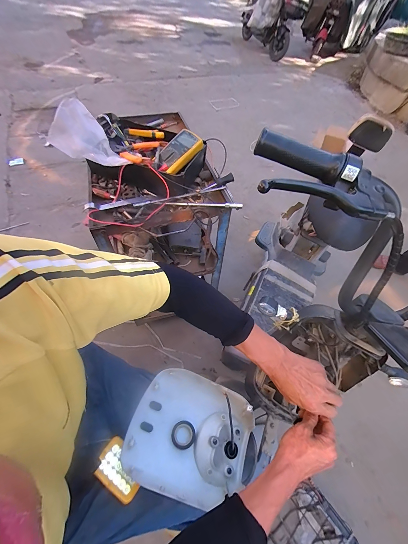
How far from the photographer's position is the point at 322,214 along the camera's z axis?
2.841 ft

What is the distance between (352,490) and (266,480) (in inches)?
34.92

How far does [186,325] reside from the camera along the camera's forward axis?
113.2cm

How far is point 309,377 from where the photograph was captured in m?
0.41

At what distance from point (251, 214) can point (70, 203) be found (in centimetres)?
125.2

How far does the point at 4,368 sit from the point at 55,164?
1928 mm

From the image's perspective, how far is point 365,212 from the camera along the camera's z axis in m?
0.28

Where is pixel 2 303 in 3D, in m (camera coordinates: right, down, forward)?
(-0.173, 0.027, 0.200)

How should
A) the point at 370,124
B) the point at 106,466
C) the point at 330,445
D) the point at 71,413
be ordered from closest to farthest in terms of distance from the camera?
the point at 71,413, the point at 330,445, the point at 106,466, the point at 370,124

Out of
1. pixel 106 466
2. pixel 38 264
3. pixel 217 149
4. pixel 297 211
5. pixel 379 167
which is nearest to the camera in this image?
pixel 38 264

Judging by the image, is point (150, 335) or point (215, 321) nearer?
point (215, 321)

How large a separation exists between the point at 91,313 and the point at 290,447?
392 mm

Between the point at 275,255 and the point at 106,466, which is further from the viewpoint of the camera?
the point at 275,255

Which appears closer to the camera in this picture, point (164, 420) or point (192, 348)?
point (164, 420)

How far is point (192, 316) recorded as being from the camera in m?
0.45

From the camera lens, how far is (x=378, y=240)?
0.35 metres

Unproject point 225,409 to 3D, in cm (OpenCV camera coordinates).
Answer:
(4.9, 31.3, 53.1)

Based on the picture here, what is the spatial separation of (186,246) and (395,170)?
2.08m

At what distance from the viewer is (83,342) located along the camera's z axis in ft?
1.05

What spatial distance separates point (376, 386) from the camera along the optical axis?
1.06 metres

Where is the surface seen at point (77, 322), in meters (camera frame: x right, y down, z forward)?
(-0.162, 0.065, 0.298)

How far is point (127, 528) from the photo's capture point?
1.469 feet

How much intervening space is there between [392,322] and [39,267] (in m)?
0.53
